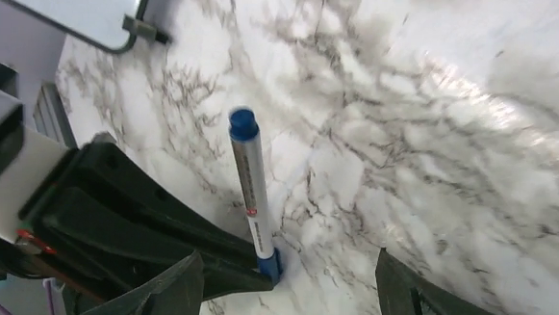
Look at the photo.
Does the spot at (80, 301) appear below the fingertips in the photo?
Yes.

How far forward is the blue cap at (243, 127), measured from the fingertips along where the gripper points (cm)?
2.6 cm.

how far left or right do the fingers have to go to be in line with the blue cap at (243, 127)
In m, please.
0.015 m to the left.

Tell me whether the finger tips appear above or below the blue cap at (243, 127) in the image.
Below.

